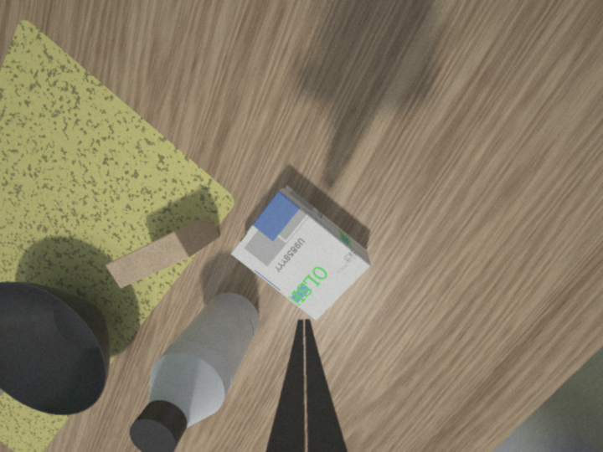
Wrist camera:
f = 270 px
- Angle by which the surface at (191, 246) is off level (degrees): 90
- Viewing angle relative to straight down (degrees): 17
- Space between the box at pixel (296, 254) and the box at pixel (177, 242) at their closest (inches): 1.0
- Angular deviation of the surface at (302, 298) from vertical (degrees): 90
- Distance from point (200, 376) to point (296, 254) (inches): 4.2
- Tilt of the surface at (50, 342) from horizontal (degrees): 43
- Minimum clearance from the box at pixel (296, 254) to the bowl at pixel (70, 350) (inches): 5.9
